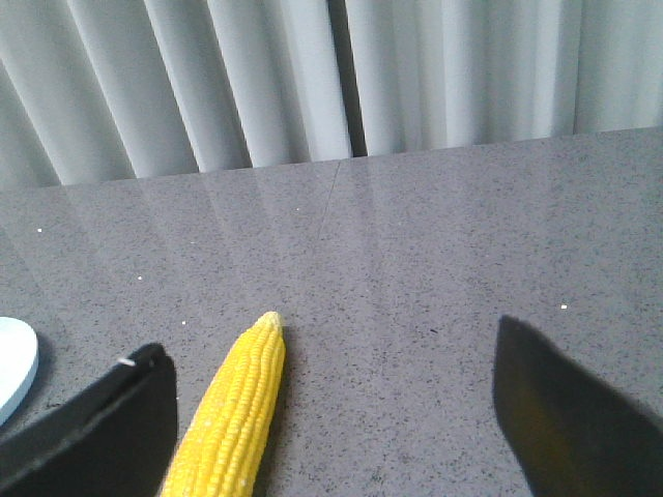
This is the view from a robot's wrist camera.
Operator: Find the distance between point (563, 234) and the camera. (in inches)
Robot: 19.6 in.
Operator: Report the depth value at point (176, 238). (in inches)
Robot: Roughly 24.4 in from the viewpoint.
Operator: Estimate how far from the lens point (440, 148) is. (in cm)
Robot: Its depth is about 72.4 cm.
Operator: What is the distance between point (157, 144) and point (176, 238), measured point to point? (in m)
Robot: Around 0.234 m.
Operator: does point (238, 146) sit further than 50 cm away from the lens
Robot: Yes.
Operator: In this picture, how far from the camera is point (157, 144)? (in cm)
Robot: Looks like 78.8 cm.
